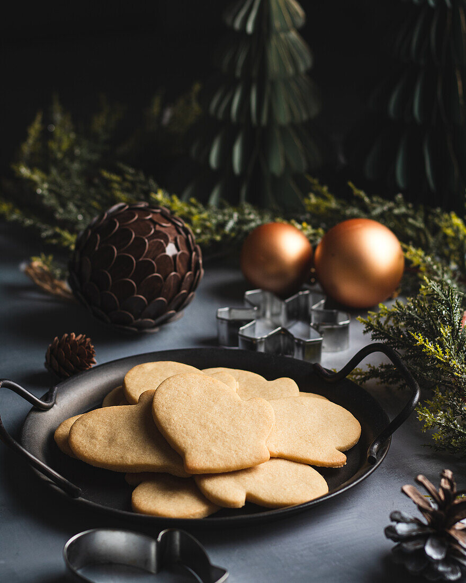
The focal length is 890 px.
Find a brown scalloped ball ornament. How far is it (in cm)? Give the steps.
Position in the image: (136, 266)
Edge pixels: (70, 281), (200, 251)
Span in pixels = √((200 - 70)² + (281 - 251)²) = 133 px
Physical span ≈ 10.2 cm
Depth = focal length · physical span / span in pixels = 890 · 10.2 / 133 = 68.3 cm
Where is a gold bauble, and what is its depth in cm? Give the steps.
Position in the image: (359, 263)
Edge pixels: (314, 259), (403, 266)
Span in pixels = √((403 - 314)² + (266 - 259)²) = 89 px
Physical span ≈ 7.3 cm
Depth = focal length · physical span / span in pixels = 890 · 7.3 / 89 = 73.0 cm
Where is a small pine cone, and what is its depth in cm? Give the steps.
Position in the image: (70, 355)
Edge pixels: (44, 364), (93, 346)
Span in pixels = √((93 - 44)² + (364 - 346)²) = 52 px
Physical span ≈ 3.7 cm
Depth = focal length · physical span / span in pixels = 890 · 3.7 / 52 = 63.3 cm
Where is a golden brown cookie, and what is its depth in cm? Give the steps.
Position in the image: (265, 485)
Edge pixels: (199, 488), (325, 482)
Span in pixels = √((325 - 199)² + (488 - 482)²) = 126 px
Physical span ≈ 7.1 cm
Depth = focal length · physical span / span in pixels = 890 · 7.1 / 126 = 50.2 cm
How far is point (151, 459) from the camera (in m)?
0.511
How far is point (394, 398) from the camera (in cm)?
61.7
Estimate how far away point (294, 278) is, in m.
0.760
